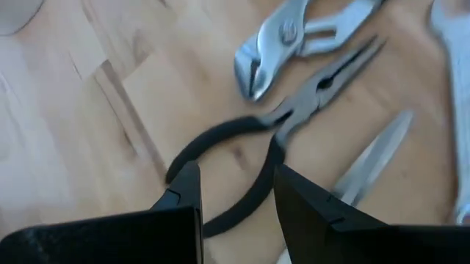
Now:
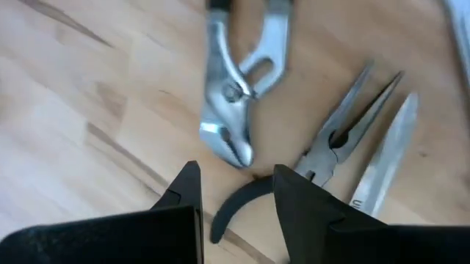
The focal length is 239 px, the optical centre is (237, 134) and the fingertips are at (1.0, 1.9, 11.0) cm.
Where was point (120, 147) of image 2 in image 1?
[123, 90]
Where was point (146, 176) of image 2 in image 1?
[131, 125]
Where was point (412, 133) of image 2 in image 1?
[399, 146]
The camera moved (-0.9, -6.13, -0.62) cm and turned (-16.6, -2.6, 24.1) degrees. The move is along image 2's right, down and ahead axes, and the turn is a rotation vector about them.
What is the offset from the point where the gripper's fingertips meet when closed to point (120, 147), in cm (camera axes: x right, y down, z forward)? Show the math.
Match in image 1: (123, 90)
Lens distortion: small
Corrected for the turn = (123, 90) rotated by (16.6, 2.6, -24.1) degrees = (106, 70)
Shift in y = 70 - 147 = -77 px
Pixels from centre = 70 - 134 = -64 px
Depth = (focal length × move down - pixels from centre × move ahead) / shift = (239 × (-6.13) - (-64) × (-0.62)) / (-77) = (-1465.07 - 39.68) / (-77) = -1504.75 / (-77) = 19.5 cm
Right of the camera = (x - centre x) × depth / focal length = (120 - 237) × 19.5 / 239 = -9.5 cm
Down from the camera = (y - centre y) × depth / focal length = (147 - 134) × 19.5 / 239 = 1.1 cm
Offset = (right, down, depth) - fingertips = (-9.5, 1.1, 19.5) - (1.0, 1.9, 11.0) = (-10.5, -0.8, 8.5) cm
Between the fingers? no
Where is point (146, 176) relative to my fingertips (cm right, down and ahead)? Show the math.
Match in image 1: (131, 125)
Lens distortion: small
Corrected for the turn = (131, 125) rotated by (16.6, 2.6, -24.1) degrees = (132, 99)
Shift in y = 99 - 176 = -77 px
Pixels from centre = 99 - 134 = -35 px
Depth = (focal length × move down - pixels from centre × move ahead) / shift = (239 × (-6.13) - (-35) × (-0.62)) / (-77) = (-1465.07 - 21.7) / (-77) = -1486.77 / (-77) = 19.3 cm
Right of the camera = (x - centre x) × depth / focal length = (146 - 237) × 19.3 / 239 = -7.3 cm
Down from the camera = (y - centre y) × depth / focal length = (176 - 134) × 19.3 / 239 = 3.4 cm
Offset = (right, down, depth) - fingertips = (-7.3, 3.4, 19.3) - (1.0, 1.9, 11.0) = (-8.3, 1.5, 8.3) cm
Between the fingers? no
